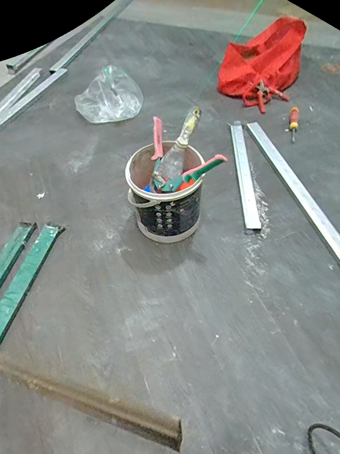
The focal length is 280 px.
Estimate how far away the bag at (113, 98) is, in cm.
104.4
